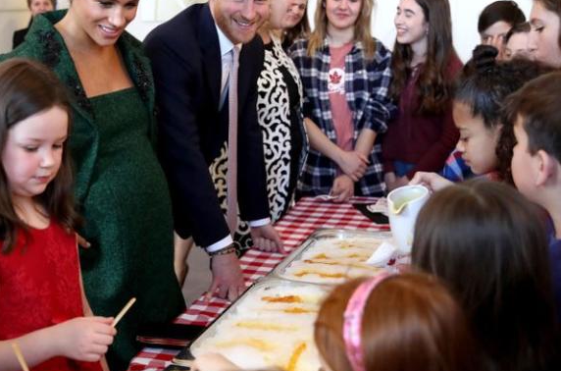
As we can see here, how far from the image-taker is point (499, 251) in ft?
3.62

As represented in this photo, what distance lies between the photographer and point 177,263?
2952mm

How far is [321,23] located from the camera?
10.4 ft

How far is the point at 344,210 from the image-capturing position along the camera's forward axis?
8.67ft

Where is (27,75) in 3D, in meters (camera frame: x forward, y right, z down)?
(1.41, -0.49, -0.21)

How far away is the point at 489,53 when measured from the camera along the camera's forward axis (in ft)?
6.80

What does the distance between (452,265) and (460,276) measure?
19 mm

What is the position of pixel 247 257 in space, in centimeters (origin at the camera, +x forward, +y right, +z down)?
(216, -10, 21)

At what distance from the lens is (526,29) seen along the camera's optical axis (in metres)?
2.56

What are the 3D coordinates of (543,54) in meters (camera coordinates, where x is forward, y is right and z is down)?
(2.08, 0.71, -0.35)

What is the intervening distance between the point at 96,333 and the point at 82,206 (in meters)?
0.50

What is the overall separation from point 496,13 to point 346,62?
0.74m

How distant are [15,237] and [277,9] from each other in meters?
2.00

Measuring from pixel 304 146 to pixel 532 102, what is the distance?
153 cm

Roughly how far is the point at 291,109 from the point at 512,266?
1.74 m

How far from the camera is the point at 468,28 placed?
13.3ft

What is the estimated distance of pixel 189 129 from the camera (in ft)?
6.70

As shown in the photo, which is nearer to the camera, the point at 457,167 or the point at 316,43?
the point at 457,167

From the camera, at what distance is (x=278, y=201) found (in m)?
2.75

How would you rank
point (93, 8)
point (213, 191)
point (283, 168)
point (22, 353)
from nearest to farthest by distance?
point (22, 353) → point (93, 8) → point (213, 191) → point (283, 168)

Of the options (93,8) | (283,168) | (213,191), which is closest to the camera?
(93,8)

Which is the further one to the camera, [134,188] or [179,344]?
[134,188]

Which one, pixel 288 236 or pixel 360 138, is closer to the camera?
pixel 288 236
